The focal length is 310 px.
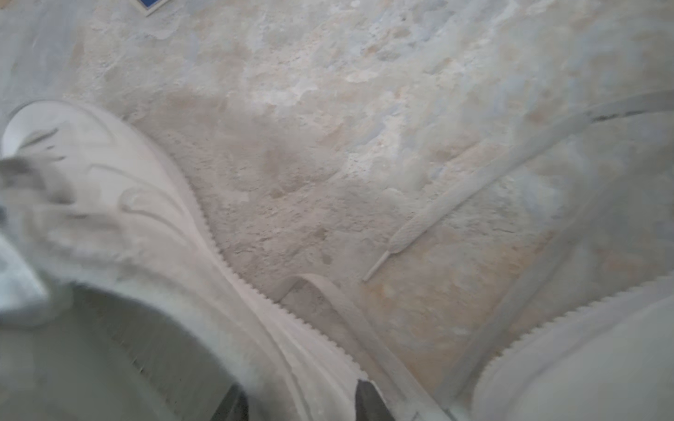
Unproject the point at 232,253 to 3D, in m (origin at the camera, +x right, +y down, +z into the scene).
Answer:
(-0.063, 0.024, 0.180)

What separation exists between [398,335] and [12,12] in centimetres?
43.4

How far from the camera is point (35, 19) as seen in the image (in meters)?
0.266

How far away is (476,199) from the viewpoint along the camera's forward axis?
15.7 centimetres

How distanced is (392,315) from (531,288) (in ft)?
0.197

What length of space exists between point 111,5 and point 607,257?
1.148 feet

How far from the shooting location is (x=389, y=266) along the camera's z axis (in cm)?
16.0

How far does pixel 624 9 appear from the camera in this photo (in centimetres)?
15.9

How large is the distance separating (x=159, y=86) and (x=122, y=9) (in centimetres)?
7.6

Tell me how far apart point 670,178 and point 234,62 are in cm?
22.2

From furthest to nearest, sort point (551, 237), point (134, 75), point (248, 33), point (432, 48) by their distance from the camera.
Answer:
point (134, 75), point (248, 33), point (432, 48), point (551, 237)

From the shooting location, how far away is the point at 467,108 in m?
0.165

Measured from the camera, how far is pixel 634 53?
15.5 cm

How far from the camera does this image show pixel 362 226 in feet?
0.545

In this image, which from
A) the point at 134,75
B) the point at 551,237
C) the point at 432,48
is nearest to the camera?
the point at 551,237

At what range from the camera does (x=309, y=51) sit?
189 millimetres

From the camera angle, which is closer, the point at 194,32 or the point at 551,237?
the point at 551,237

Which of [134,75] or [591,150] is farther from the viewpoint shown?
[134,75]

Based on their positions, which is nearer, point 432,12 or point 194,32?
point 432,12

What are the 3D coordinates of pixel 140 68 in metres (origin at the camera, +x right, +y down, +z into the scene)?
(-0.149, -0.100, 0.223)

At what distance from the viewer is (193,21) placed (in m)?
0.214

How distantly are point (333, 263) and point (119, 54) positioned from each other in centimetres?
22.6

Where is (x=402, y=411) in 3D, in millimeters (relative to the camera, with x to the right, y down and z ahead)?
(29, 86, 146)
